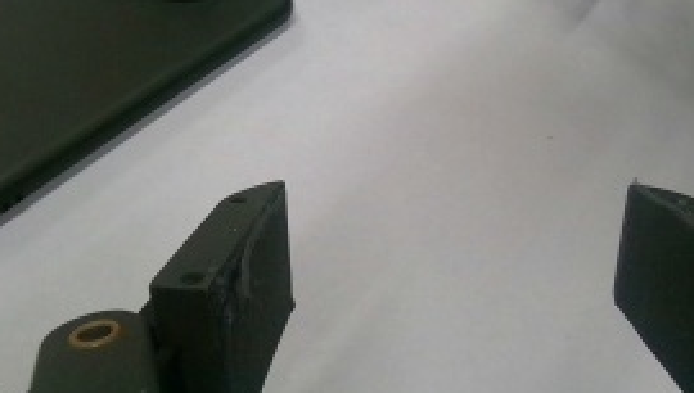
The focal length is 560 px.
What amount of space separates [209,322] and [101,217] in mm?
124

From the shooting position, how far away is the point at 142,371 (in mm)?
64

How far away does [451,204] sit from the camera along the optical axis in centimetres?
21.5

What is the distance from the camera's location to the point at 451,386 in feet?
0.567

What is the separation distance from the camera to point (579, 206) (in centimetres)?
23.0

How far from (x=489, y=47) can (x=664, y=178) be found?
0.349 ft

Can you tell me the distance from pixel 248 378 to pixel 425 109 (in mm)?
179

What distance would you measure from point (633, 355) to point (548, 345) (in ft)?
0.117

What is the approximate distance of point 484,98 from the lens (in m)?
0.255

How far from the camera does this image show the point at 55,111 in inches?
7.37

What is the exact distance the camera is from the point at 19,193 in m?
0.174

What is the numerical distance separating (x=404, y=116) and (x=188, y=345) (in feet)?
0.580

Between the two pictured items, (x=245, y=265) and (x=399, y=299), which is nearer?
(x=245, y=265)

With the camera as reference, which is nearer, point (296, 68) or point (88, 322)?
point (88, 322)

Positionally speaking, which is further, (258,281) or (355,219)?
(355,219)

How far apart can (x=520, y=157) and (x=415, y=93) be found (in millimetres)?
54

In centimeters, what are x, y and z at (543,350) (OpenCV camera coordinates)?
(6.9, 5.4, 18.8)

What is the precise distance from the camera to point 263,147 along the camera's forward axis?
210 mm

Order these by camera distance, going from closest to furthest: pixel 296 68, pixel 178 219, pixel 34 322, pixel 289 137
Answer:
pixel 34 322 < pixel 178 219 < pixel 289 137 < pixel 296 68

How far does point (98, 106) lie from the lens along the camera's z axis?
7.57 inches

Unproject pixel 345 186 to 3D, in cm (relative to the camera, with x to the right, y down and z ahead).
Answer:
(0.0, -0.4, 20.9)

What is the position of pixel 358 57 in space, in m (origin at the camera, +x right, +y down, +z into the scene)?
(0.006, -0.061, 0.250)

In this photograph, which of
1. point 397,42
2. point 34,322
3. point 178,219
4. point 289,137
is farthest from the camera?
point 397,42
